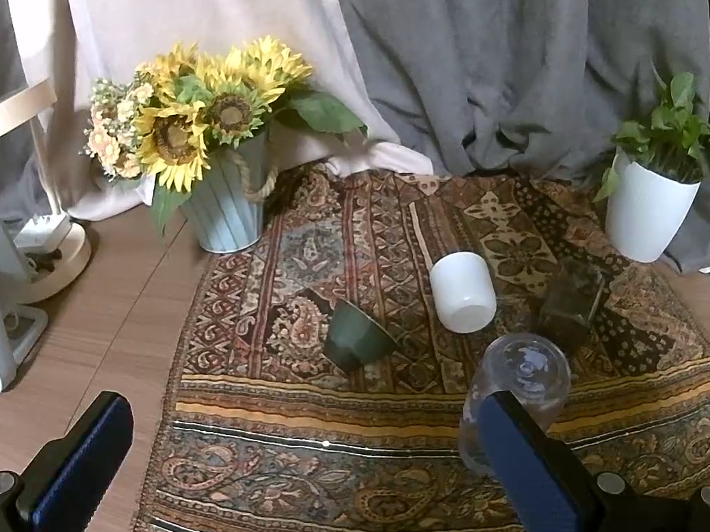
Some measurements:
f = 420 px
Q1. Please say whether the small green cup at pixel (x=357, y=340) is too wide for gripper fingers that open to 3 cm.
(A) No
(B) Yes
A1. B

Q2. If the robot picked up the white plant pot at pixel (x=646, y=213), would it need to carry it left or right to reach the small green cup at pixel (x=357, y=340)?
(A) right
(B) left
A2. B

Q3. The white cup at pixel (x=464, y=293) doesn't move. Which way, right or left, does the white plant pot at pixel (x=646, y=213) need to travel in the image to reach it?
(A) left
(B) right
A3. A

